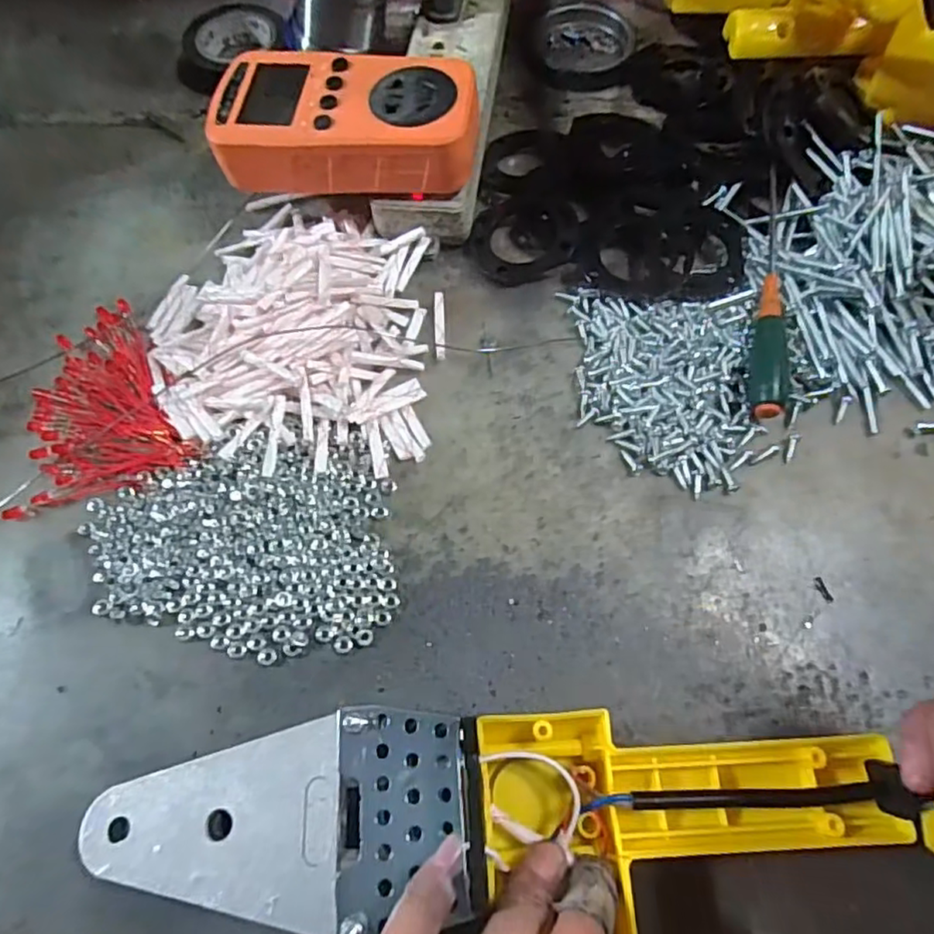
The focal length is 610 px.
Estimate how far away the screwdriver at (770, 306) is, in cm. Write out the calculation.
Edge pixels: (771, 168), (771, 419)
Real size across the line of sight ~ 12.5 cm
Size in the image = 419 - 168 = 251 px
Depth = focal length * real size / size in the image = 610 * 12.5 / 251 = 30.4 cm
